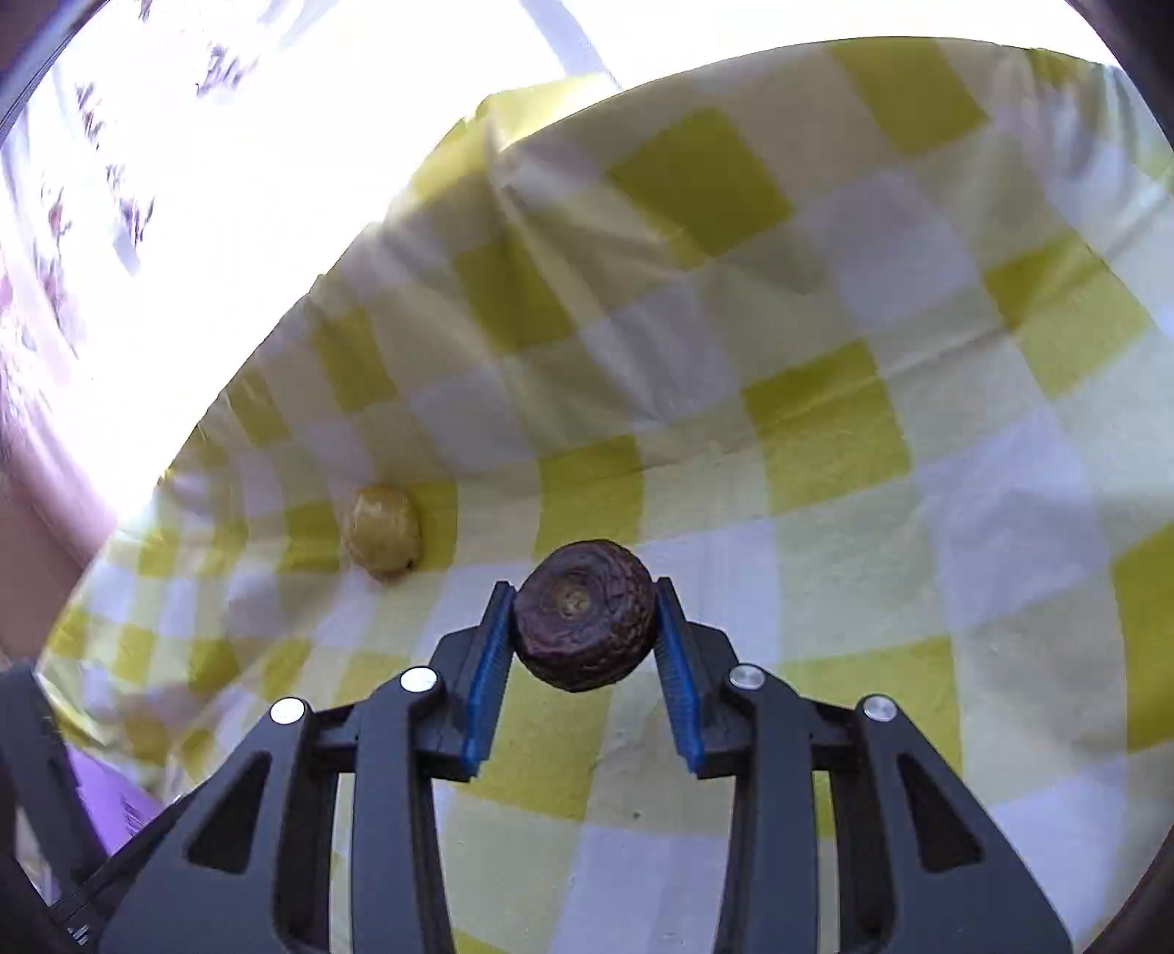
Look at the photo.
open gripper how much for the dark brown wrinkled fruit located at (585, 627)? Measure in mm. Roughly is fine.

34 mm

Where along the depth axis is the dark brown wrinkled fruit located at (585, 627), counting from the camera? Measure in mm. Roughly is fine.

101 mm

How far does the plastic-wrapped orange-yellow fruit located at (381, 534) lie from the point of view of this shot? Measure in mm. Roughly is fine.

256 mm

